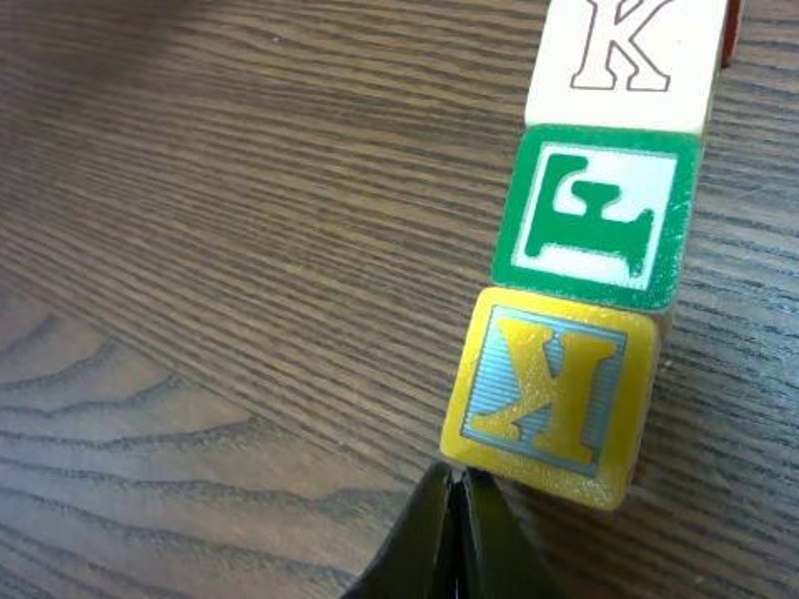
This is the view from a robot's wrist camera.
the green-faced block grip opening (centimetres) = 2.9
depth at the green-faced block (centimetres) = 8.8
